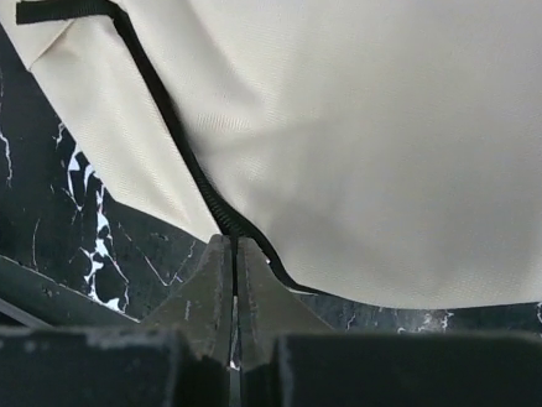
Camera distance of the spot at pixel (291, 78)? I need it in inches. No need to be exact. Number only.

7

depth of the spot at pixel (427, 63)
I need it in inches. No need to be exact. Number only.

6

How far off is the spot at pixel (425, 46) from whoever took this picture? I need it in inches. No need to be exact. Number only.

6

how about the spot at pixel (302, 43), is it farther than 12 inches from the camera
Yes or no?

No.

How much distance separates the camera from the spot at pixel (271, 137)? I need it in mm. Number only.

178

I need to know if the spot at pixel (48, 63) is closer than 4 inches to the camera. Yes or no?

No.

